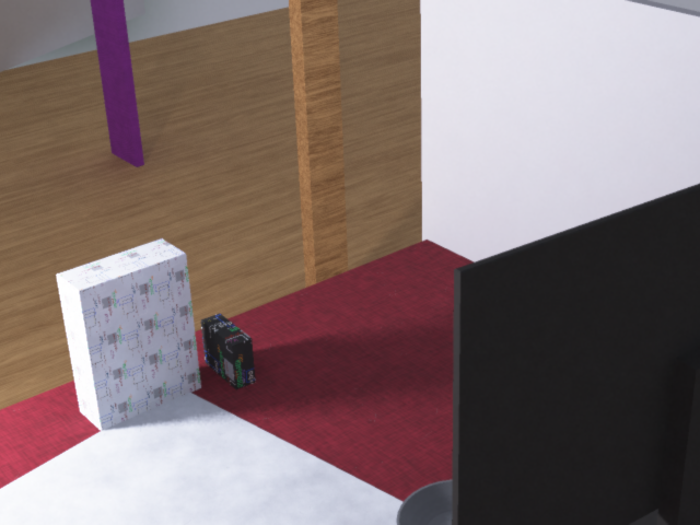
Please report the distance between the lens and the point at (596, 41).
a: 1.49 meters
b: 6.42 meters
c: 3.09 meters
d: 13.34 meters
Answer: a: 1.49 meters
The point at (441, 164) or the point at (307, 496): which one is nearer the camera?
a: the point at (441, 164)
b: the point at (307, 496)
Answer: b: the point at (307, 496)
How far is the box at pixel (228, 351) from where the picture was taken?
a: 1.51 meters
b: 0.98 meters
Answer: a: 1.51 meters
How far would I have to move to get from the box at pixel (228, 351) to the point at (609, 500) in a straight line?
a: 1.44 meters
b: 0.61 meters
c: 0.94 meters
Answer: b: 0.61 meters
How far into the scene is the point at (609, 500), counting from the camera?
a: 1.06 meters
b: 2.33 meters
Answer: a: 1.06 meters
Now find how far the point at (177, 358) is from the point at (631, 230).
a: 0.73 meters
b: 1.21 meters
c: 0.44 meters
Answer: a: 0.73 meters
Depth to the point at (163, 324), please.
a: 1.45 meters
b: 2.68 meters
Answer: a: 1.45 meters
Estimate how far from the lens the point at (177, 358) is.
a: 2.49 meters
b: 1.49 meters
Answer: b: 1.49 meters
